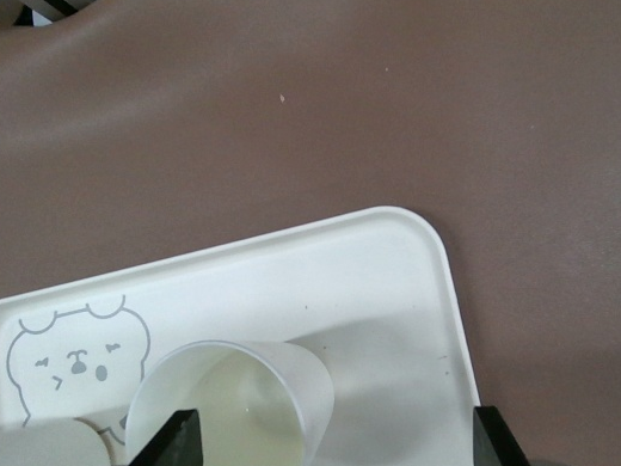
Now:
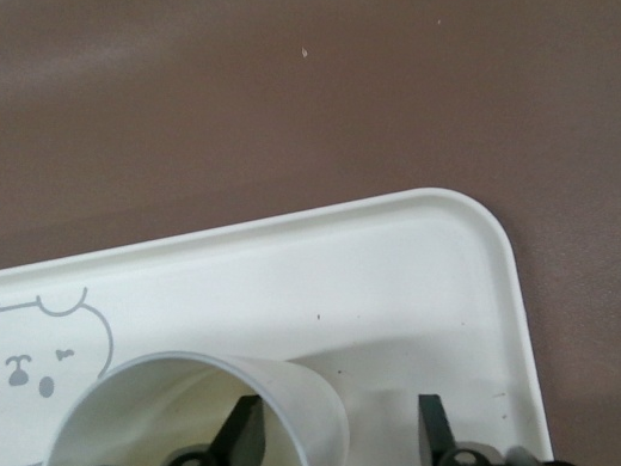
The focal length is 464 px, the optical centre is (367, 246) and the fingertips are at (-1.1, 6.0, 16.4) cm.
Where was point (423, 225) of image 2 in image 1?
[380, 233]
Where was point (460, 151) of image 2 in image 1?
[406, 174]
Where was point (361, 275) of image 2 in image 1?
[335, 274]
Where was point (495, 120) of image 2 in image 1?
[432, 147]
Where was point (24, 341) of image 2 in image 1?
[80, 339]
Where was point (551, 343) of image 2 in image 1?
[479, 316]
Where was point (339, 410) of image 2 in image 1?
[325, 375]
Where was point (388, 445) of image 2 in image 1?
[364, 398]
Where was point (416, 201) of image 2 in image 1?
[373, 216]
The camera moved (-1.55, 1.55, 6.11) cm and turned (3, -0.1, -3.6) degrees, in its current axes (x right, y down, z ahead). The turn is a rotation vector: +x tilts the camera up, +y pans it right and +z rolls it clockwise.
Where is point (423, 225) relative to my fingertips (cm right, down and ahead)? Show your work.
Same point in image 1: (380, 233)
Lens distortion: small
Corrected for the turn = (380, 233) rotated by (-3, 0.1, 3.6) degrees = (381, 258)
Shift in x = 381 - 423 = -42 px
Pixels from centre = 381 - 367 = 14 px
Depth = (focal length × move right - pixels from centre × move ahead) / shift = (464 × (-1.55) - 14 × 6.11) / (-42) = (-719.2 - 85.54) / (-42) = -804.74 / (-42) = 19.2 cm
Right of the camera = (x - centre x) × depth / focal length = (423 - 367) × 19.2 / 464 = 2.3 cm
Down from the camera = (y - centre y) × depth / focal length = (225 - 246) × 19.2 / 464 = -0.9 cm
From the fingertips = (right, down, depth) - fingertips = (2.3, -0.9, 19.2) - (-1.1, 6.0, 16.4) = (3.4, -6.9, 2.8) cm
Would closing now pinch that exact spot? no
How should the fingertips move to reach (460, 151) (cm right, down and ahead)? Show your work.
Same point in image 1: (406, 174)
Lens distortion: small
Corrected for the turn = (406, 174) rotated by (-3, 0.1, 3.6) degrees = (410, 201)
Shift in x = 410 - 460 = -50 px
Pixels from centre = 410 - 367 = 43 px
Depth = (focal length × move right - pixels from centre × move ahead) / shift = (464 × (-1.55) - 43 × 6.11) / (-50) = (-719.2 - 262.73) / (-50) = -981.93 / (-50) = 19.6 cm
Right of the camera = (x - centre x) × depth / focal length = (460 - 367) × 19.6 / 464 = 3.9 cm
Down from the camera = (y - centre y) × depth / focal length = (151 - 246) × 19.6 / 464 = -4.0 cm
From the fingertips = (right, down, depth) - fingertips = (3.9, -4.0, 19.6) - (-1.1, 6.0, 16.4) = (5.0, -10.0, 3.2) cm
Would closing now pinch that exact spot? no
